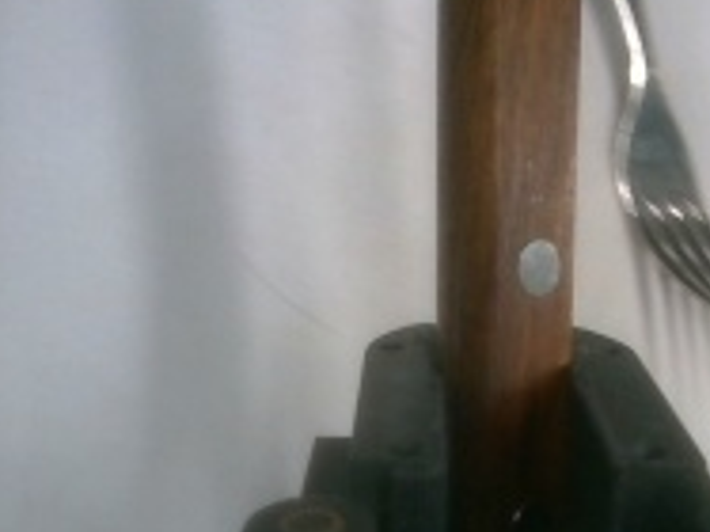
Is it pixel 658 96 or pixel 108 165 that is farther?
pixel 658 96

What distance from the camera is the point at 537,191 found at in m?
0.073

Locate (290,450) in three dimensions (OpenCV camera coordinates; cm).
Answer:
(-1.0, 3.1, 13.5)

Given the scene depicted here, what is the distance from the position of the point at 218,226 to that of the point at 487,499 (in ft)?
0.270

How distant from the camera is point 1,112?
13.6 cm

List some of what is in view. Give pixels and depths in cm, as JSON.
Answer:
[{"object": "brown wooden handle", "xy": [510, 169], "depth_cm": 7.2}]

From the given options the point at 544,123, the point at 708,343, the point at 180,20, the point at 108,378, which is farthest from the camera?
the point at 708,343

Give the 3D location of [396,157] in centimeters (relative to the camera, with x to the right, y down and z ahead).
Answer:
(0.8, -2.1, 16.2)

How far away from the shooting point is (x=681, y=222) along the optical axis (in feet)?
0.607

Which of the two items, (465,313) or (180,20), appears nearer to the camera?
(465,313)

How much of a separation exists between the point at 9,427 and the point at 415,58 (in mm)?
104

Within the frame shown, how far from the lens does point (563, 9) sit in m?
0.073

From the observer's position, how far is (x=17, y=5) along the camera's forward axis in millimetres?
143

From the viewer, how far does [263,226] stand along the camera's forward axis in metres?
0.147

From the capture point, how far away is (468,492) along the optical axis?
7.6 centimetres

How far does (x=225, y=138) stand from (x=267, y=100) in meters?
0.012

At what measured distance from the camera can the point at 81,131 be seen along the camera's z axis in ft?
0.460
